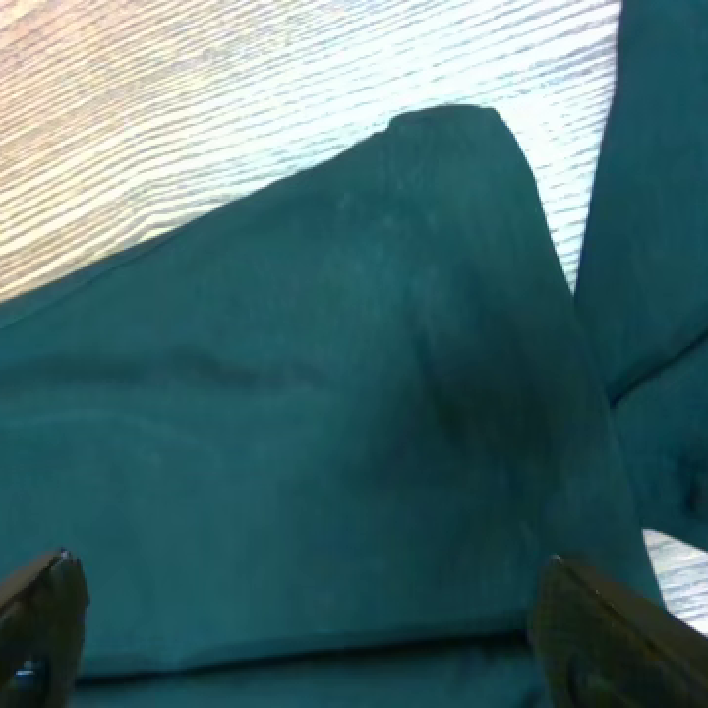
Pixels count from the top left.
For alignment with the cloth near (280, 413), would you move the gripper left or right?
left
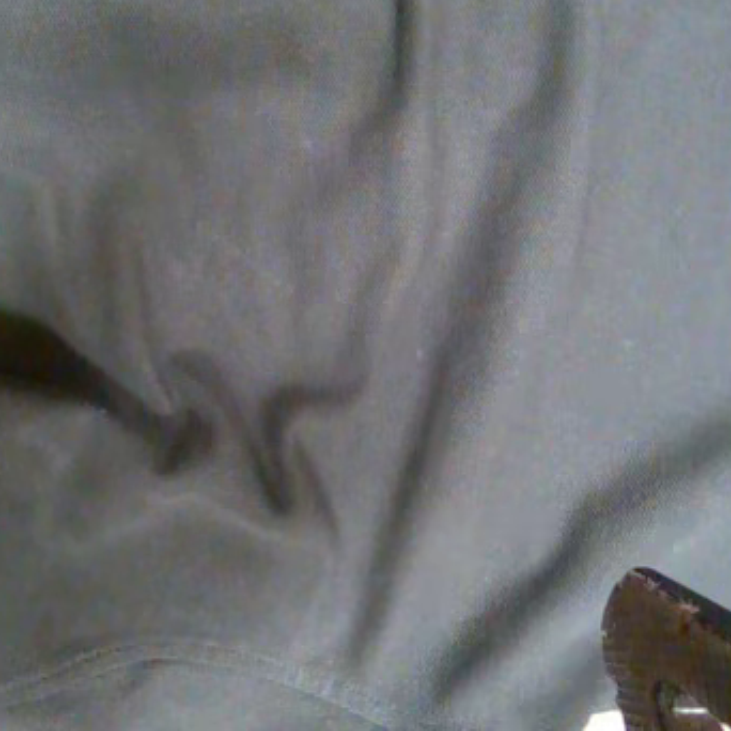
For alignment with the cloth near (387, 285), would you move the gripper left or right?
right
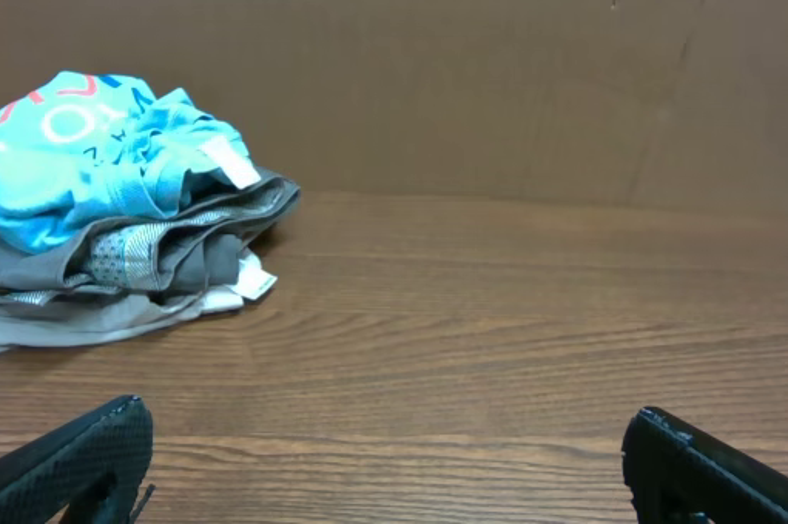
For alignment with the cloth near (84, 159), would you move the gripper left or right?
left
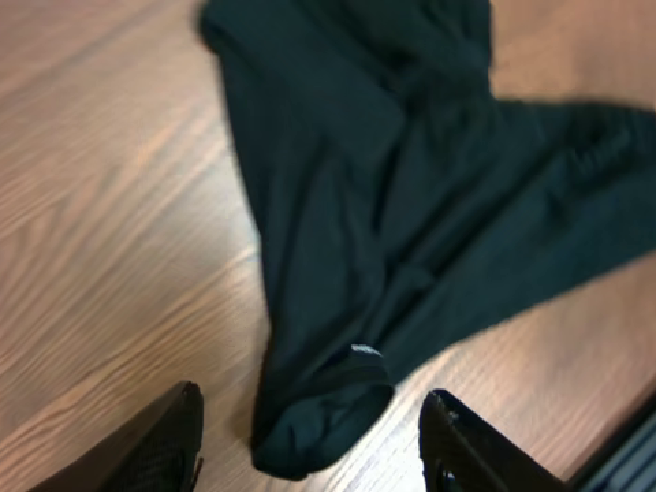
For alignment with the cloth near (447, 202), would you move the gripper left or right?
right
